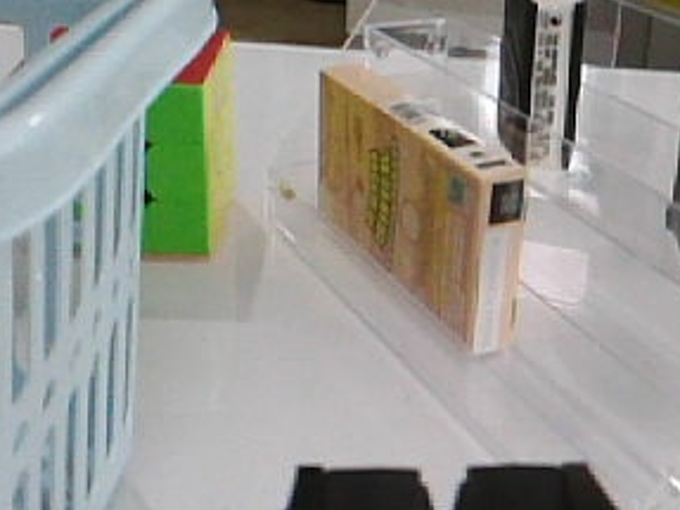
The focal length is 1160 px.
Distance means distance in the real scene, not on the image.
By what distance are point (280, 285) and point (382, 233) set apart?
0.184 feet

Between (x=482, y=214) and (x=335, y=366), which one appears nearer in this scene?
(x=482, y=214)

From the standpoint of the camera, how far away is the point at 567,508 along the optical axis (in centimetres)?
9.6

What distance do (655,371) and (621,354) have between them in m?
0.017

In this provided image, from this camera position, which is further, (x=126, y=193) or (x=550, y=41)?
(x=550, y=41)

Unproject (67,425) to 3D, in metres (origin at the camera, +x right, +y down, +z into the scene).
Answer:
(-0.077, 0.048, 0.338)

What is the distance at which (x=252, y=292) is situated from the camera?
1.814 feet

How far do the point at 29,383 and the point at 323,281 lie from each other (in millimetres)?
283

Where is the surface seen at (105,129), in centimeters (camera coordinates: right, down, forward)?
(-5.0, -2.7, 25.4)

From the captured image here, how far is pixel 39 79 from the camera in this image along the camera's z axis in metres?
0.248

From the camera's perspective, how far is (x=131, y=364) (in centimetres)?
39.8

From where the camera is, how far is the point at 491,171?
1.524 ft

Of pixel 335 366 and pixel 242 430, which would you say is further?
pixel 335 366

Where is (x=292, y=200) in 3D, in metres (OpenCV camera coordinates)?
(-0.025, -0.029, 0.616)

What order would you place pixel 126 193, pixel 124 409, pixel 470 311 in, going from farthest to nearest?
pixel 470 311
pixel 124 409
pixel 126 193

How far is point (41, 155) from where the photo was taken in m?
0.223

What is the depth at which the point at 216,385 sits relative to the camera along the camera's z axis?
0.483m

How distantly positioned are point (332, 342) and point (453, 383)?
0.060 meters

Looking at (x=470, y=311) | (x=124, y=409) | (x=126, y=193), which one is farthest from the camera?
(x=470, y=311)

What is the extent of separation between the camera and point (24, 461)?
30.2cm

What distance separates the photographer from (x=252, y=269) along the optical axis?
1.885ft

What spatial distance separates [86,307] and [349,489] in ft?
0.783

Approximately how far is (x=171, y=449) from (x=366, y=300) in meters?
0.138
